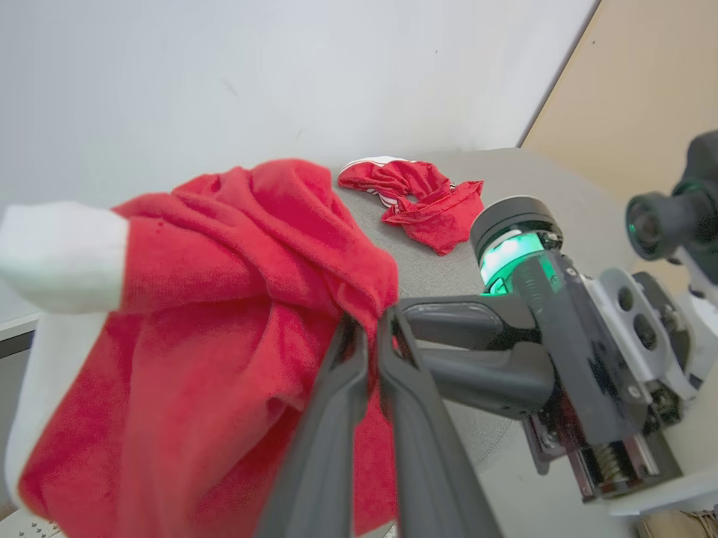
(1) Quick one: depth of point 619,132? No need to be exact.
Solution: 109 cm
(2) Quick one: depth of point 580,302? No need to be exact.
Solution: 12 cm
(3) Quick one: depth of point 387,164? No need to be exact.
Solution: 61 cm
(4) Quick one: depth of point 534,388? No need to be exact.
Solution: 11 cm
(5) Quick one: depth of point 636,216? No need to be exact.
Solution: 9 cm
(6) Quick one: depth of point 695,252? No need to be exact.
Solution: 9 cm
